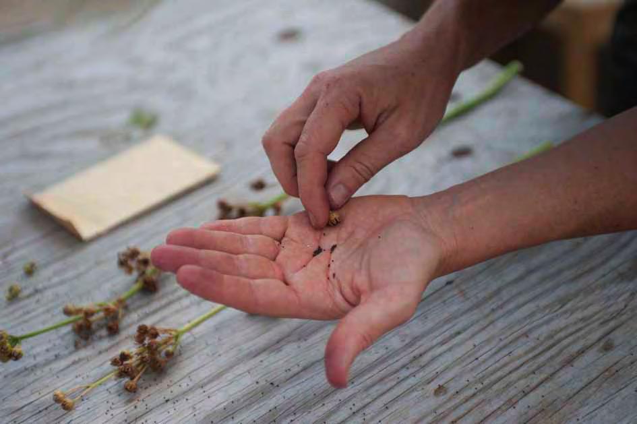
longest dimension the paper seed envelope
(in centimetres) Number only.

11.2

